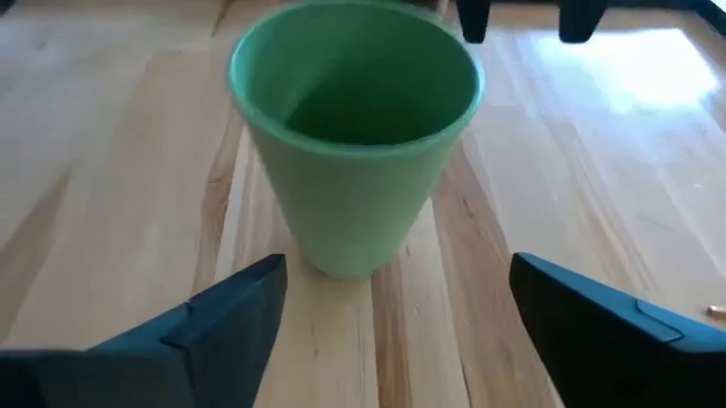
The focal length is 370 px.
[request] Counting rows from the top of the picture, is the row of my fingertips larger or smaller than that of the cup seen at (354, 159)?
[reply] larger
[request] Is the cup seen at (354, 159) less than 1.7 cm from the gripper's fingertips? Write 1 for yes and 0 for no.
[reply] 0
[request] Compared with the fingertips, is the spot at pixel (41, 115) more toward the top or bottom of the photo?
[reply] top
